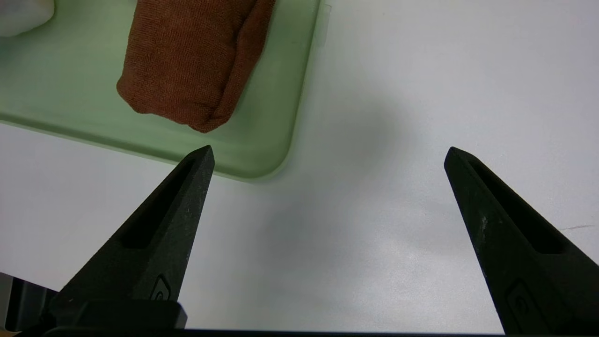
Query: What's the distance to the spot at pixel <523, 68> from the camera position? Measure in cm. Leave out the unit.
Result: 20.1
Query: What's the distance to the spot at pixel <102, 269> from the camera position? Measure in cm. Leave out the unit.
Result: 6.6
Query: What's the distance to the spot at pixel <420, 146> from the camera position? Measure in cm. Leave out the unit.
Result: 21.4
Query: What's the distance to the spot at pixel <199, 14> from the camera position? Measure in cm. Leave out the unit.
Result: 17.6
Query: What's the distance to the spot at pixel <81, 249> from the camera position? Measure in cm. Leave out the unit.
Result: 26.7
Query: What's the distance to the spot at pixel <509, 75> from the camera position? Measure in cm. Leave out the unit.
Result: 20.2
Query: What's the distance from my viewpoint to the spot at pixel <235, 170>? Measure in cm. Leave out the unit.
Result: 23.7
